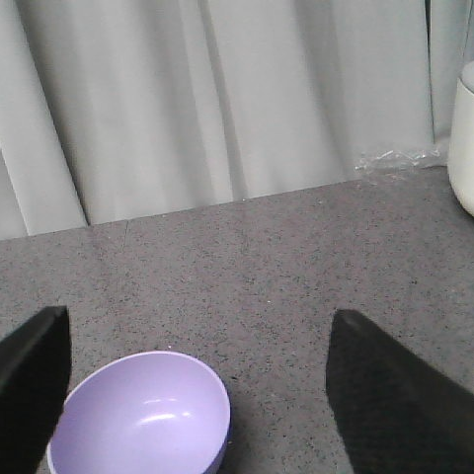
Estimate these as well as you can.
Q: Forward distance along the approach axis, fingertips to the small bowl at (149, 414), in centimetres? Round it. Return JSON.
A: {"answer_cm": 22}
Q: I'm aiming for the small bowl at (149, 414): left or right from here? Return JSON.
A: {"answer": "left"}
